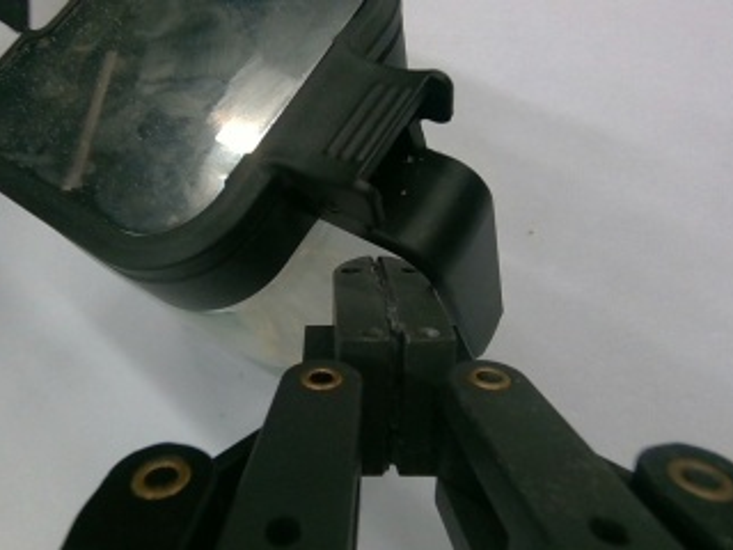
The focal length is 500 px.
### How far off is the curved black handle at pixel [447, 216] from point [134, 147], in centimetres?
About 6.2 centimetres apart.

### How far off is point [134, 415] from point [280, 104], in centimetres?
About 11.8 centimetres apart.

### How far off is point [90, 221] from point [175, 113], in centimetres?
About 2.6 centimetres apart.

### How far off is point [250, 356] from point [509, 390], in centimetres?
About 10.5 centimetres apart.

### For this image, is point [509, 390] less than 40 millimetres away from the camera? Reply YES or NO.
NO

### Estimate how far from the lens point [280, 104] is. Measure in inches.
Depth: 3.5 inches.

